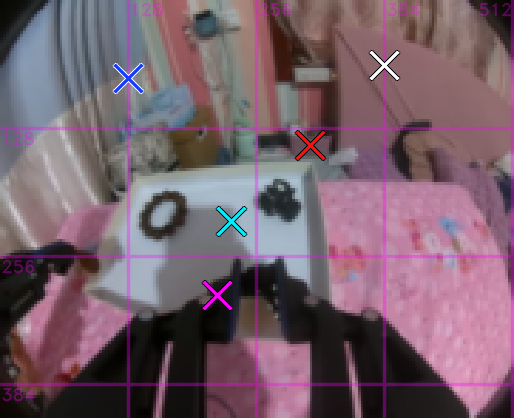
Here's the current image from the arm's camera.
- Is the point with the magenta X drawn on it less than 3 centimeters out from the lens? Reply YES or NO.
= NO.
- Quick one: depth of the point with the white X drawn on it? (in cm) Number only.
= 49.1
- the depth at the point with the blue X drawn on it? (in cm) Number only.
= 59.9
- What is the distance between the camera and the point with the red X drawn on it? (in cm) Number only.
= 79.3
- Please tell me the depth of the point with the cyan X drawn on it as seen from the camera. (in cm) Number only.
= 27.7
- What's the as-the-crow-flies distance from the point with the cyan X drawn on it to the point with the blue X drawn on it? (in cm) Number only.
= 88.0
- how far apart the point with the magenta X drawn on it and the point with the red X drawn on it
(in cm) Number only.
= 81.6
